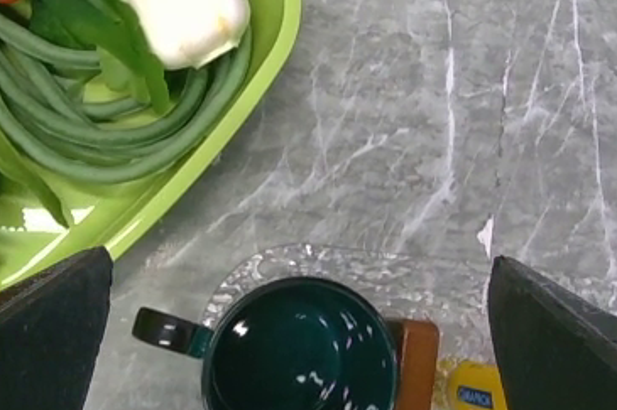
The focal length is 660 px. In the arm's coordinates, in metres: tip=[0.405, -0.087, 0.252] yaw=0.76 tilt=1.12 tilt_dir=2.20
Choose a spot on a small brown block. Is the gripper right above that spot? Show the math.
Small brown block: pixel (414, 336)
Spot straight below the gripper: (204, 309)
Error right in the image ≈ 0.092 m
Error up in the image ≈ -0.014 m
Image right, in the arm's axes = (cos(yaw), sin(yaw)) = (cos(0.76), sin(0.76)) = (0.725, 0.689)
Image up, in the arm's axes = (-sin(yaw), cos(yaw)) = (-0.689, 0.725)
Move = error right × image right + error up × image up = 0.092 × (0.725, 0.689) + (-0.014) × (-0.689, 0.725) = (0.076, 0.053) m
Goal = tip + move = (0.405, -0.087) + (0.076, 0.053) = (0.481, -0.034) m
Length of the move = √(0.076² + 0.053²) = 0.093 m
Lined up (within 0.02 m)? 0.093 ≥ 0.02, so no
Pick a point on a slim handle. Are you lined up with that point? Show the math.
Slim handle: pixel (163, 329)
Spot straight below the gripper: (204, 309)
Error right in the image ≈ -0.024 m
Error up in the image ≈ -0.013 m
Image right, in the arm's axes = (cos(yaw), sin(yaw)) = (cos(0.76), sin(0.76)) = (0.725, 0.689)
Image up, in the arm's axes = (-sin(yaw), cos(yaw)) = (-0.689, 0.725)
Move = error right × image right + error up × image up = -0.024 × (0.725, 0.689) + (-0.013) × (-0.689, 0.725) = (-0.008, -0.026) m
Goal = tip + move = (0.405, -0.087) + (-0.008, -0.026) = (0.397, -0.113) m
Length of the move = √((-0.008)² + (-0.026)²) = 0.027 m
Lined up (within 0.02 m)? 0.027 ≥ 0.02, so no
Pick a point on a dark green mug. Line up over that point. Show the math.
Dark green mug: pixel (298, 358)
Spot straight below the gripper: (204, 309)
Error right in the image ≈ 0.052 m
Error up in the image ≈ -0.026 m
Image right, in the arm's axes = (cos(yaw), sin(yaw)) = (cos(0.76), sin(0.76)) = (0.725, 0.689)
Image up, in the arm's axes = (-sin(yaw), cos(yaw)) = (-0.689, 0.725)
Move = error right × image right + error up × image up = 0.052 × (0.725, 0.689) + (-0.026) × (-0.689, 0.725) = (0.056, 0.017) m
Goal = tip + move = (0.405, -0.087) + (0.056, 0.017) = (0.461, -0.070) m
Length of the move = √(0.056² + 0.017²) = 0.059 m
Lined up before moving (within 0.02 m)? 0.059 ≥ 0.02, so no
